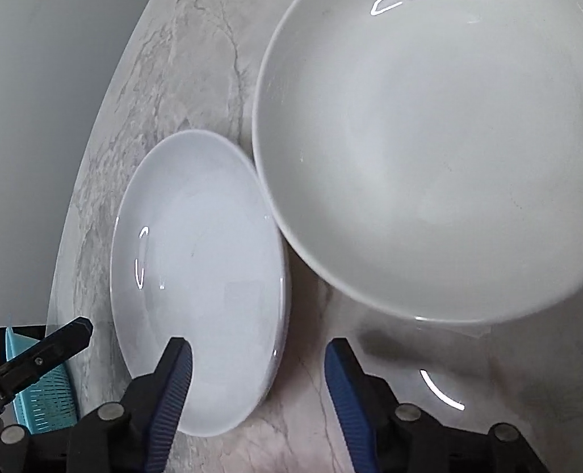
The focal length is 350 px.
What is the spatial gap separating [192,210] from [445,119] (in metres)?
0.169

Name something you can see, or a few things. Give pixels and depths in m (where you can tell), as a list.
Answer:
- deep dish [458,119]: 0.124 m
- teal basket [38,392]

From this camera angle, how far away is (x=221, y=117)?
217 mm

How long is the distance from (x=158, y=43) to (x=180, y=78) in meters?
0.086

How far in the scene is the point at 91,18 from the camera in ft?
1.850

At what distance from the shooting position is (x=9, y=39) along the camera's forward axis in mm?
465

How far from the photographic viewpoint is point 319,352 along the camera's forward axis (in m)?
0.159

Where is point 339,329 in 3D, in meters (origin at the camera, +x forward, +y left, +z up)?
(0.153, -0.022, -0.042)

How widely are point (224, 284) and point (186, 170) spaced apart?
0.091 m

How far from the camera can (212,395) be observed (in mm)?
198

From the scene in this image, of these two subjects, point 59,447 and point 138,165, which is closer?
point 59,447

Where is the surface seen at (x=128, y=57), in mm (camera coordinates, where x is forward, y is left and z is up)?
(343, 188, 219)

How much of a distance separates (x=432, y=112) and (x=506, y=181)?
42 millimetres

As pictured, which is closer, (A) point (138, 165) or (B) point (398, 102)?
(B) point (398, 102)

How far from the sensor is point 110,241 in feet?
1.064

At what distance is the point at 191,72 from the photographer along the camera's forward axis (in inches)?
9.71

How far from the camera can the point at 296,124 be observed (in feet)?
0.561

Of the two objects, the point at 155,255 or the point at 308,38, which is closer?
the point at 308,38
